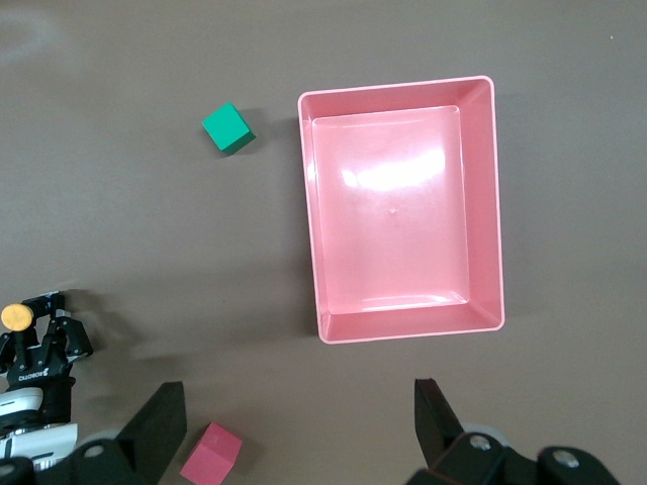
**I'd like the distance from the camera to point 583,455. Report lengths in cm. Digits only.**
9.5

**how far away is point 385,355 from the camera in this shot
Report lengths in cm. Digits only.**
60.9

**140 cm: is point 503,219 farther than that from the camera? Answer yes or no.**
No

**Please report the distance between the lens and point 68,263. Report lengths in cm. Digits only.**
60.4

